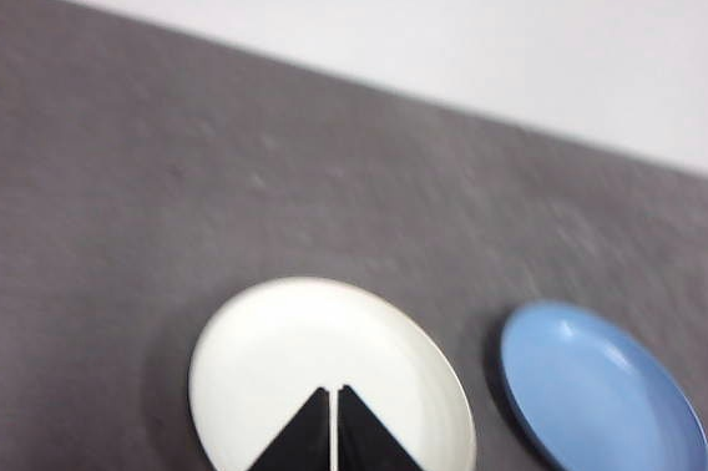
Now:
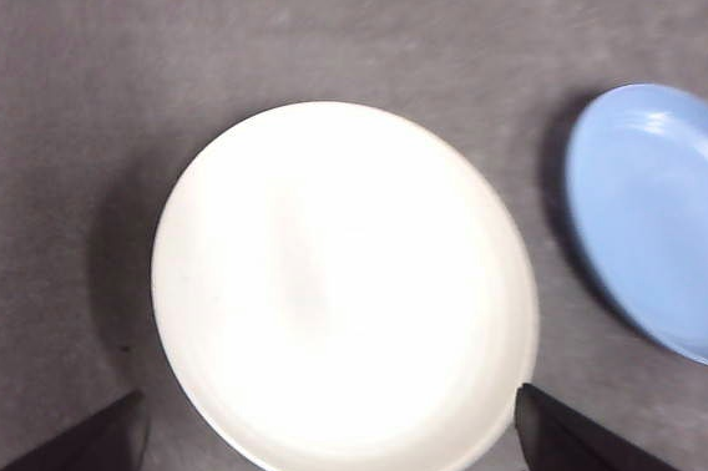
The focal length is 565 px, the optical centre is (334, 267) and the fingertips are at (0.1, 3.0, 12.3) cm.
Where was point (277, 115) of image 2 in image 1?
[295, 282]
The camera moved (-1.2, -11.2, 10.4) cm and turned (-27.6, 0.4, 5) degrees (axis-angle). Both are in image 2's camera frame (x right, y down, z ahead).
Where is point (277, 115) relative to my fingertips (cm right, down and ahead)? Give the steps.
Same point in image 1: (295, 282)
Lens distortion: small
Without the rotation = (295, 282) rotated by (27.6, -0.4, -5) degrees = (275, -5)
Disparity in y = -5 - 115 = -120 px
Pixels from centre = -5 - 267 = -272 px
Depth = (focal length · move down - pixels from centre · move ahead) / disparity = (565 · (-11.2) - (-272) · 10.4) / (-120) = (-6328 - (-2828.8)) / (-120) = -3499.2 / (-120) = 29.2 cm
Right of the camera = (x - centre x) · depth / focal length = (277 - 334) · 29.2 / 565 = -2.9 cm
Down from the camera = (y - centre y) · depth / focal length = (115 - 267) · 29.2 / 565 = -7.9 cm
From the fingertips = (right, down, depth) - fingertips = (-2.9, -7.9, 29.2) - (0.1, 3.0, 12.3) = (-3.0, -10.9, 16.9) cm
Would the fingertips close on that exact spot? no
